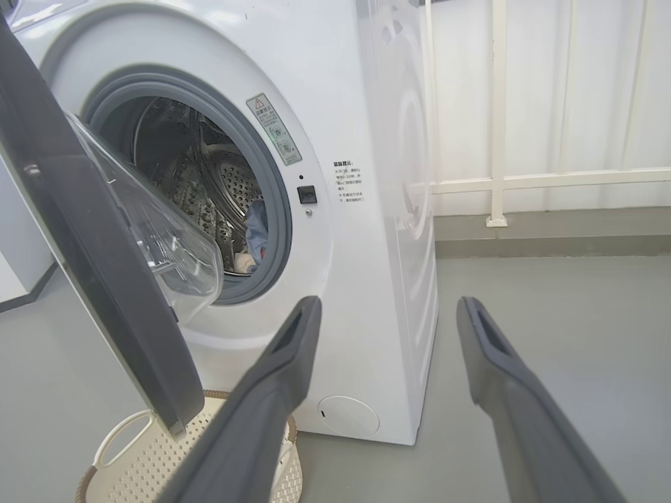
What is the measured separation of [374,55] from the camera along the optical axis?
34.2 centimetres

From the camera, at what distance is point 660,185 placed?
1003 millimetres

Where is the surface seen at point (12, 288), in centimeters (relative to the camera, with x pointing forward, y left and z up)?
(158.2, 137.9, -15.8)

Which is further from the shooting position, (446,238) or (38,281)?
(38,281)

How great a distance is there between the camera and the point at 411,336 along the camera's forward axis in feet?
1.638

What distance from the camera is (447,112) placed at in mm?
1067

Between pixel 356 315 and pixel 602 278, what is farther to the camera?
pixel 602 278

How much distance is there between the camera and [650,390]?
54.4 cm

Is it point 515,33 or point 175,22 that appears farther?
point 515,33

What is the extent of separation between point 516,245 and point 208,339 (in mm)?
960

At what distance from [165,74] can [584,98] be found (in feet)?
3.641

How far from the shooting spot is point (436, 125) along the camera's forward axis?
1073 millimetres

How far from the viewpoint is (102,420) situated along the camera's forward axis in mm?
802

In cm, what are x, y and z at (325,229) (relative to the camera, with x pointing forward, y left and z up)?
(42.7, 1.2, 2.7)

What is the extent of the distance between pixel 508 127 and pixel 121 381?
131.9cm

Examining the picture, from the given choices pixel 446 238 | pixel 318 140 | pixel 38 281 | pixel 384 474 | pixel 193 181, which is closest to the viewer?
pixel 318 140

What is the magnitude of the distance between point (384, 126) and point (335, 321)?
0.256m

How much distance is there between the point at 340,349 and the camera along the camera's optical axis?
48.7 cm

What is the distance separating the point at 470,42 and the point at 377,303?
93.2 centimetres

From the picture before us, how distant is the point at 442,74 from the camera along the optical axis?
1.024 meters

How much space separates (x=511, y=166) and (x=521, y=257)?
30.9 centimetres

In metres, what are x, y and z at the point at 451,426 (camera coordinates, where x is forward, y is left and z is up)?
(0.581, -0.203, -0.308)

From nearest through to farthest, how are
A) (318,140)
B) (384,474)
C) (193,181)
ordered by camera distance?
(318,140), (384,474), (193,181)
